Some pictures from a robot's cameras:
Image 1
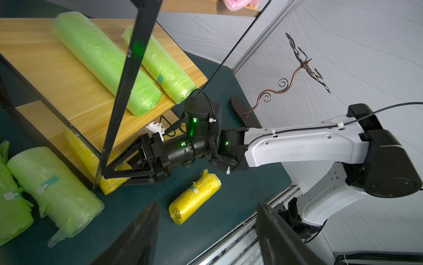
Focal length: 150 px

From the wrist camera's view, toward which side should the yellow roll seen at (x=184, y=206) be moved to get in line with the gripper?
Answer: right
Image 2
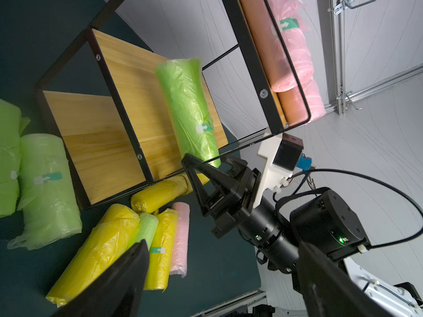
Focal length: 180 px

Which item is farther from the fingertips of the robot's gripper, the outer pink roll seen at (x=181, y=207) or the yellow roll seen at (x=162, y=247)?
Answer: the outer pink roll
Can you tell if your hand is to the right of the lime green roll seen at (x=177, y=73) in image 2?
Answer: yep
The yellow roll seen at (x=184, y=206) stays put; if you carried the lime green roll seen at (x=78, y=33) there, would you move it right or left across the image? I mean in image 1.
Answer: right
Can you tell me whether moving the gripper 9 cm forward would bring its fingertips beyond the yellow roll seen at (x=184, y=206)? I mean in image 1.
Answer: nope
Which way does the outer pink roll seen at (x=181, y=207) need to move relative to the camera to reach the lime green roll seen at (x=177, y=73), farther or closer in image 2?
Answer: closer
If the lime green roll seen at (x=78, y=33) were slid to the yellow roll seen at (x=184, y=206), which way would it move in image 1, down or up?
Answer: down
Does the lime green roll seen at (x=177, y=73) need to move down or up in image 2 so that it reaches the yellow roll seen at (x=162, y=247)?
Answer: down
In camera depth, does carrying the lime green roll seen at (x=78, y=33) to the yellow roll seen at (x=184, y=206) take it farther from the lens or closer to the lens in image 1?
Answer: farther
